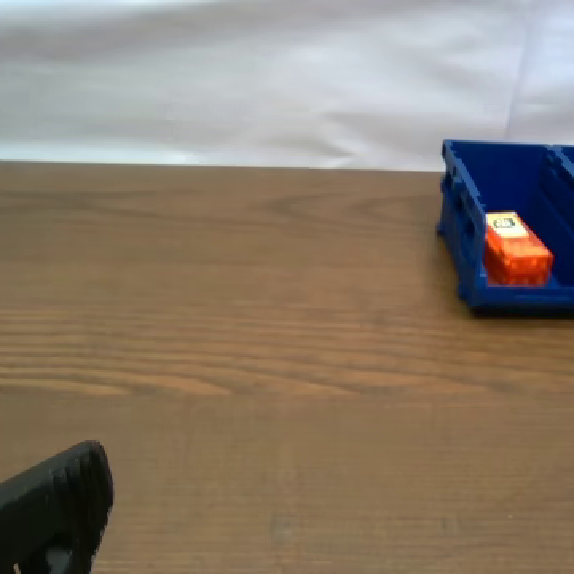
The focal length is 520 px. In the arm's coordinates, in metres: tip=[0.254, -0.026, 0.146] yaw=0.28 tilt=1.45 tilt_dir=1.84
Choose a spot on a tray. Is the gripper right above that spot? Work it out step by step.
Tray: at (490, 295)
Where the gripper would land: below the image
Offset right in the image ≈ 0.090 m
Offset up in the image ≈ 0.241 m
Image right, in the arm's axes = (cos(yaw), sin(yaw)) = (cos(0.28), sin(0.28)) = (0.961, 0.276)
Image up, in the arm's axes = (-sin(yaw), cos(yaw)) = (-0.276, 0.961)
Move = offset right * image right + offset up * image up = 0.090 * (0.961, 0.276) + 0.241 * (-0.276, 0.961) = (0.020, 0.256) m
Target = tip + move = (0.254, -0.026) + (0.020, 0.256) = (0.274, 0.230) m
Distance to move = sqrt(0.020^2 + 0.256^2) = 0.257 m
Lined up (within 0.02 m)? 0.257 >= 0.02, so no
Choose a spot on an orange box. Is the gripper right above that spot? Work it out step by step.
Orange box: at (517, 252)
Where the gripper would land: below the image
Offset right in the image ≈ 0.112 m
Offset up in the image ≈ 0.273 m
Image right, in the arm's axes = (cos(yaw), sin(yaw)) = (cos(0.28), sin(0.28)) = (0.961, 0.276)
Image up, in the arm's axes = (-sin(yaw), cos(yaw)) = (-0.276, 0.961)
Move = offset right * image right + offset up * image up = 0.112 * (0.961, 0.276) + 0.273 * (-0.276, 0.961) = (0.032, 0.293) m
Target = tip + move = (0.254, -0.026) + (0.032, 0.293) = (0.286, 0.267) m
Distance to move = sqrt(0.032^2 + 0.293^2) = 0.295 m
Lined up (within 0.02 m)? 0.295 >= 0.02, so no
